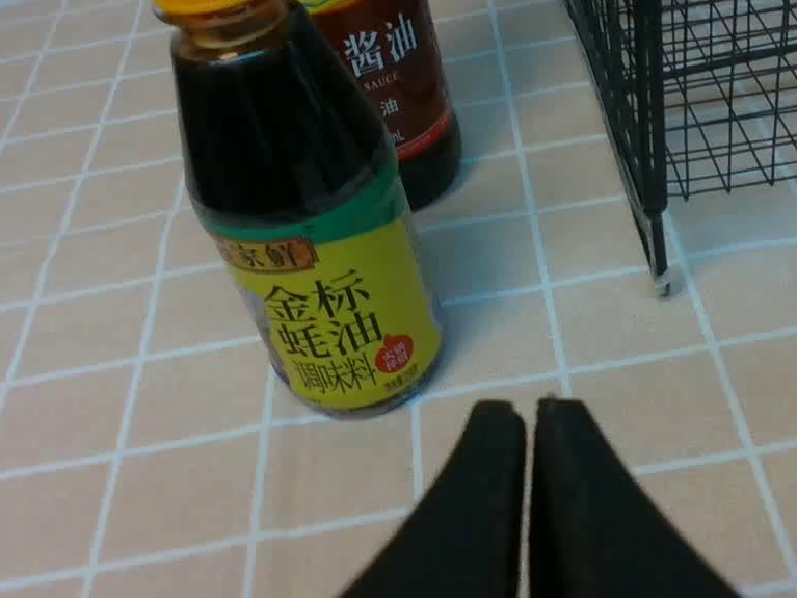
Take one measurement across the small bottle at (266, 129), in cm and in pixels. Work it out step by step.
Real size ≈ 4.8 cm
Edges: (183, 149), (371, 104)
Size in the image = √((371 - 183)² + (149 - 104)²) = 193 px
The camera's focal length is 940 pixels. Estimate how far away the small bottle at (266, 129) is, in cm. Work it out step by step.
Depth = focal length · real size / size in the image = 940 · 4.8 / 193 = 23.4 cm
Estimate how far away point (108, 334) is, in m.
0.340
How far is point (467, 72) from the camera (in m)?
0.440
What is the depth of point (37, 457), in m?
0.302
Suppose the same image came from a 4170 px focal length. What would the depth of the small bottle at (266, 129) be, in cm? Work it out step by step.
Depth = focal length · real size / size in the image = 4170 · 4.8 / 193 = 103.7 cm
